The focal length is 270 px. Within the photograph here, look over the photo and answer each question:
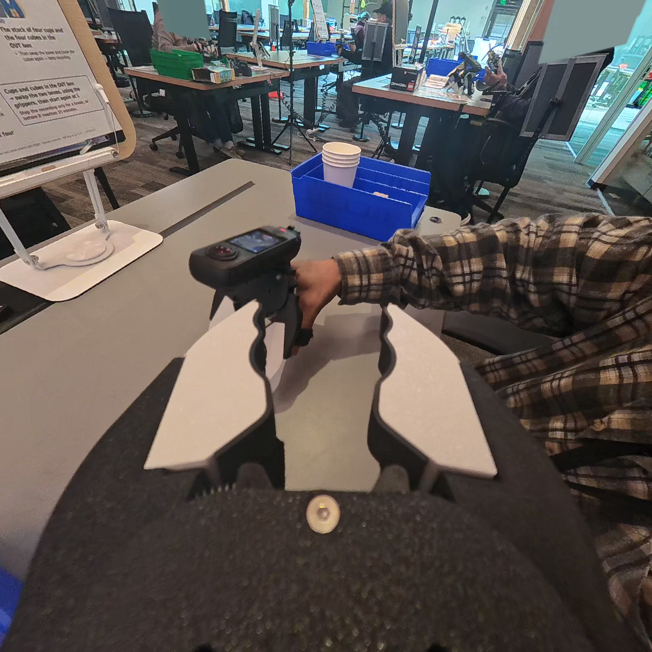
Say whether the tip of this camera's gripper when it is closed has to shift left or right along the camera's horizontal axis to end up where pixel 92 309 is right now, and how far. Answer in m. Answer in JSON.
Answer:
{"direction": "left", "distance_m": 0.363}

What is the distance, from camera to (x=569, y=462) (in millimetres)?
297

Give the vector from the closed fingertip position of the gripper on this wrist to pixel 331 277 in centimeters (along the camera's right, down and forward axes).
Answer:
(0.8, -5.1, 20.3)

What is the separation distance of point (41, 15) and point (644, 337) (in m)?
0.820

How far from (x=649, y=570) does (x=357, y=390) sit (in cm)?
28.1

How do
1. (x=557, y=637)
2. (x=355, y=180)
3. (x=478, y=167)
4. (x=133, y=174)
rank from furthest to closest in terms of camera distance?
(x=133, y=174) > (x=478, y=167) > (x=355, y=180) > (x=557, y=637)

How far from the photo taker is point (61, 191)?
217.5 cm

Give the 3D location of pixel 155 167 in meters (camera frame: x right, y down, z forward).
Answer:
(-1.642, -1.527, 2.632)

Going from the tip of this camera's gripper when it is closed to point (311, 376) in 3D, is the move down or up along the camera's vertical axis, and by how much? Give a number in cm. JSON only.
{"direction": "down", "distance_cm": 8.0}

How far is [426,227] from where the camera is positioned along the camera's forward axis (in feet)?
2.287

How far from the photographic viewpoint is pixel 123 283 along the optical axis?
0.472 metres

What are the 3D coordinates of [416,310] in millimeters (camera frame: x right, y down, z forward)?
(161, -27, 485)

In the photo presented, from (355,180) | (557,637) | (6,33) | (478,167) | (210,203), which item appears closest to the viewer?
(557,637)

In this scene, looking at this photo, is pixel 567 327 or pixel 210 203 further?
pixel 210 203

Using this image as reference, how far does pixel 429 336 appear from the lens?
0.102 meters

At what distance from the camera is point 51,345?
0.378 metres

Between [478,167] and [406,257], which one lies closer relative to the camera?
[406,257]

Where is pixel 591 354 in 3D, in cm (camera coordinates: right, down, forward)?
(32.5, 3.5, 33.5)

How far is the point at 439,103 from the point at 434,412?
1.899 meters

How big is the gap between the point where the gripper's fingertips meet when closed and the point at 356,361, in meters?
0.269

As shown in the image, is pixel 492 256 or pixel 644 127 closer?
pixel 492 256

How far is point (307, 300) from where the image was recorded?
12.92 inches

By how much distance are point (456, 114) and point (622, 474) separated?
5.872 feet

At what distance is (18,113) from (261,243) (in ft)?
1.324

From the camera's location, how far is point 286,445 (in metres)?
0.315

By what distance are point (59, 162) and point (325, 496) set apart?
1.923ft

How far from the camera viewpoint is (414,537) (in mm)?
47
